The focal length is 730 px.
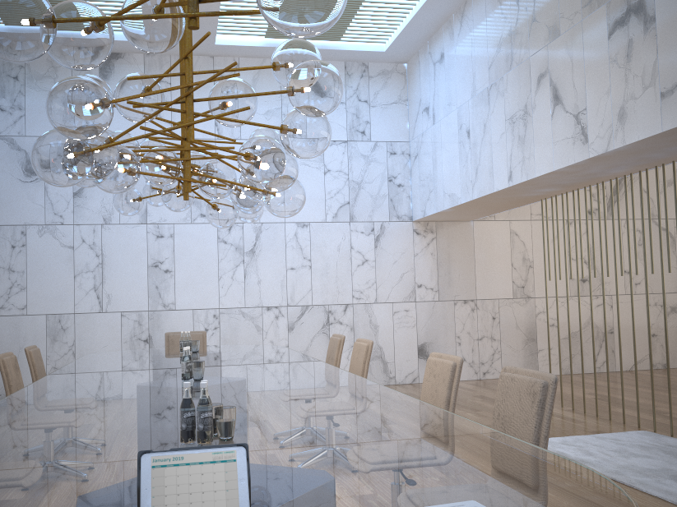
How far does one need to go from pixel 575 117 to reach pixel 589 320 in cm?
600

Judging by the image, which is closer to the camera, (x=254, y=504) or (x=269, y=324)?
(x=254, y=504)

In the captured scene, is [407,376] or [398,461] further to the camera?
[407,376]

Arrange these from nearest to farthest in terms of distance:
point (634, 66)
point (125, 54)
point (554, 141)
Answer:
point (634, 66)
point (554, 141)
point (125, 54)

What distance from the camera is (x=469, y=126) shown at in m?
9.09

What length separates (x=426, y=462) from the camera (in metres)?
2.16

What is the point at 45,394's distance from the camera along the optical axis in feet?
13.7

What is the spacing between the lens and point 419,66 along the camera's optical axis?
1091 centimetres

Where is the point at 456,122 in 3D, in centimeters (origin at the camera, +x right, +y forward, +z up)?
(154, 949, 170)

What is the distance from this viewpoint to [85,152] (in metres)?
3.50

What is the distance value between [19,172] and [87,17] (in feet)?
27.3

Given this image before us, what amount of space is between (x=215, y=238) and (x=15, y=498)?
8.86 meters

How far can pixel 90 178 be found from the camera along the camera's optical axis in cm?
383

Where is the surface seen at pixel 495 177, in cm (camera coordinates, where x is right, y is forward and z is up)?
(180, 837, 87)

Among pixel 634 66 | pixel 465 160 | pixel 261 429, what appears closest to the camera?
pixel 261 429

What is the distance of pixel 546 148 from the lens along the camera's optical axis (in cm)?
721

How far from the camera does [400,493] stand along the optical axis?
182cm

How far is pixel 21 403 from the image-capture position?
3837 mm

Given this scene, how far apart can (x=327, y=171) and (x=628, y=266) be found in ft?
17.3

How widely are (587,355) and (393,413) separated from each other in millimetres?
9573

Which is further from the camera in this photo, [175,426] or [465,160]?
[465,160]

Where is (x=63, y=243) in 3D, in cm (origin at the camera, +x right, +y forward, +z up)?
(-385, 1022, 14)

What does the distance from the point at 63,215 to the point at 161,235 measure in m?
1.36
